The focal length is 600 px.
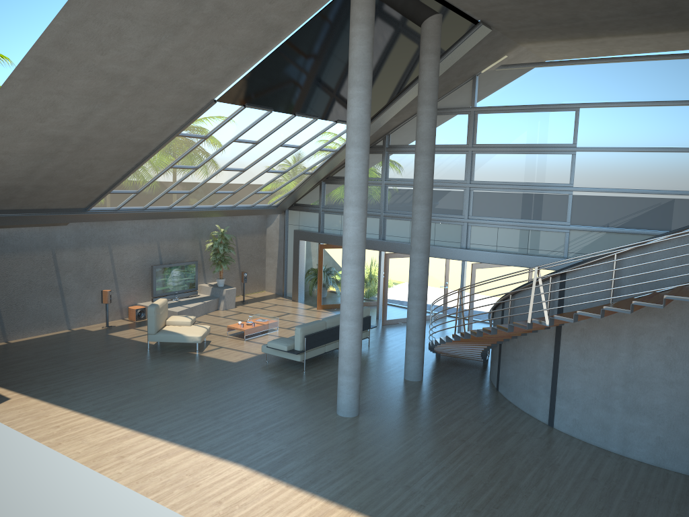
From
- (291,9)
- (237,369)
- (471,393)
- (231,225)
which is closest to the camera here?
(291,9)

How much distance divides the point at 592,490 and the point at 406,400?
3678mm

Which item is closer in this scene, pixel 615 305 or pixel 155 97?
pixel 615 305

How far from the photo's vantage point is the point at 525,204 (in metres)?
14.2

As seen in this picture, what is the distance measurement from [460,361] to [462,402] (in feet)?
8.35

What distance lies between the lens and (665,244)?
817 cm

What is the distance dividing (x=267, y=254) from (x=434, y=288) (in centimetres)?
624

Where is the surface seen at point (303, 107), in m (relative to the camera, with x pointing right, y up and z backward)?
(-0.86, 3.18, -12.55)

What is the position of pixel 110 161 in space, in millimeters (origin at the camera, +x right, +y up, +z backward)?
(-4585, 1907, -11701)

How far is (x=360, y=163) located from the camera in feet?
30.6

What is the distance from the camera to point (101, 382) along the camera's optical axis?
36.4 ft

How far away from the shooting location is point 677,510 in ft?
24.0

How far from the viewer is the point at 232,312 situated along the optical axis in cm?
1715

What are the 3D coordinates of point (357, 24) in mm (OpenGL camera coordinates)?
(199, 3551, -9061)

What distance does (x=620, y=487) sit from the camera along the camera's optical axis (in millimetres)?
7833

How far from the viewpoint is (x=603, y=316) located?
7.62 metres

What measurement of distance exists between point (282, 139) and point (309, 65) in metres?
3.09

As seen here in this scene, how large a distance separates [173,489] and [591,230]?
1043cm

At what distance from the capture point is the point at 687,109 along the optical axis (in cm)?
1246

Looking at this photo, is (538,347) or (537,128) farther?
(537,128)

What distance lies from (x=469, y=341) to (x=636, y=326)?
2.85 meters

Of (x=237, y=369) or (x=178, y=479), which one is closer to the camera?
(x=178, y=479)

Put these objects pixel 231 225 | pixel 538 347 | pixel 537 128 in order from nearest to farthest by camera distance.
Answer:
pixel 538 347, pixel 537 128, pixel 231 225
